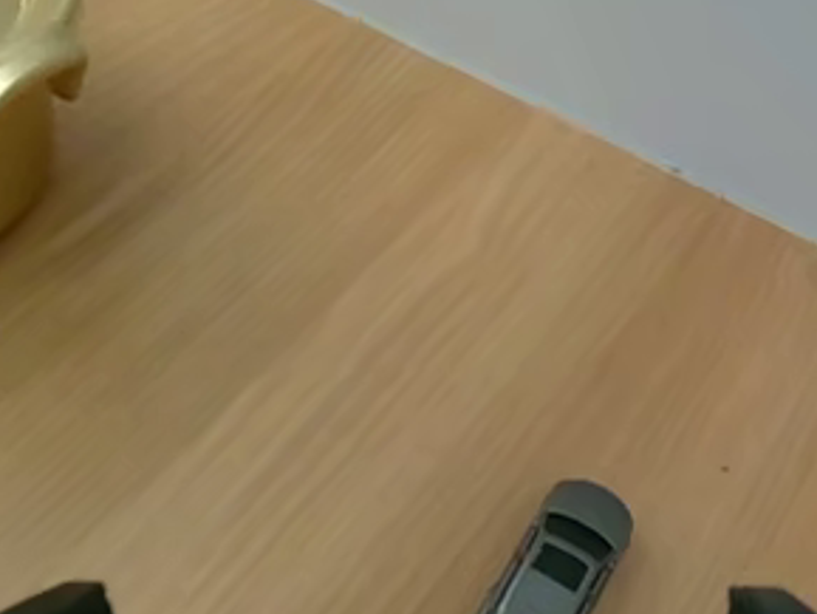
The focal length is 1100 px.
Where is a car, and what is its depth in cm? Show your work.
Pixel: (544, 598)
Opposite edges: (510, 567), (591, 608)
Size in pixels = √((591 − 510)² + (608 − 567)²) = 91 px
True size ≈ 2.4 cm
Distance from the camera = focal length × true size ÷ size in pixels = 1100 × 2.4 ÷ 91 = 29.0 cm
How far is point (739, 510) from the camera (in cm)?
34.0
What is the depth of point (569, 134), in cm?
44.7
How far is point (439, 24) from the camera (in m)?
0.453
